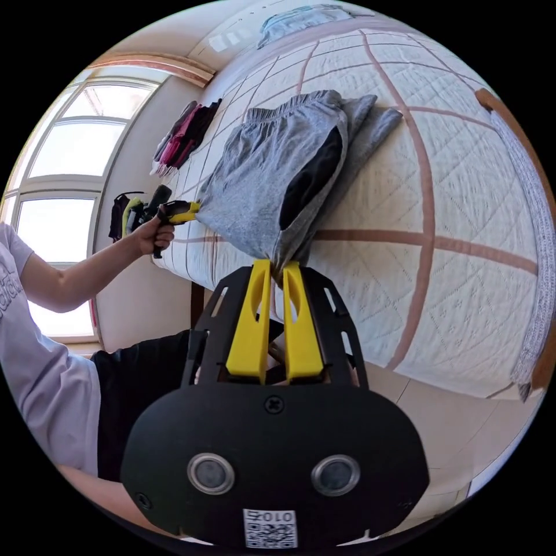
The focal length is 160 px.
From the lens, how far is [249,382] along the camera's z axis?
0.198 feet

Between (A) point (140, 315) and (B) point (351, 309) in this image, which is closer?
(B) point (351, 309)

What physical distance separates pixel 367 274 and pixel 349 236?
0.049 metres

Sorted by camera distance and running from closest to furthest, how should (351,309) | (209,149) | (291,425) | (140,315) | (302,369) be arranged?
(291,425)
(302,369)
(351,309)
(209,149)
(140,315)

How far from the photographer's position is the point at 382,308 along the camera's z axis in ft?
0.504

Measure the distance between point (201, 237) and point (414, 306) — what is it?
475 mm

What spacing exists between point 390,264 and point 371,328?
7.4cm

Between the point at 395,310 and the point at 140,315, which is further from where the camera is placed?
the point at 140,315

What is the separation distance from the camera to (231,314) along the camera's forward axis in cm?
8.0

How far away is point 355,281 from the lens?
0.172 metres

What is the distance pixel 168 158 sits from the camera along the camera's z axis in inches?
23.60

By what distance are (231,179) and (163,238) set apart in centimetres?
21.5

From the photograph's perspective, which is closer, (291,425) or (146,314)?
(291,425)

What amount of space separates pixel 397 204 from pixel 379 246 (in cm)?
5.2

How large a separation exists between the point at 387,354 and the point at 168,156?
1.126 meters

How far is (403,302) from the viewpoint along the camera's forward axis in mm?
138

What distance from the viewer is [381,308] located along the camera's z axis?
0.154 metres

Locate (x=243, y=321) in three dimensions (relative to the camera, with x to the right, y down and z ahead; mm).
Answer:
(-18, 18, 78)

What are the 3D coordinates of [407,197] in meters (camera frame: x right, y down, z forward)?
(0.136, -0.092, 0.125)

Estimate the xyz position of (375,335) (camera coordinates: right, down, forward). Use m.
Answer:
(0.111, 0.058, 0.162)

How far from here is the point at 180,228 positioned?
538mm

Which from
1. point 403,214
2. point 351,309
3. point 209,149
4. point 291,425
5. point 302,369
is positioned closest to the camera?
point 291,425

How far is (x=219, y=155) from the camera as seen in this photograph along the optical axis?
1.254 ft
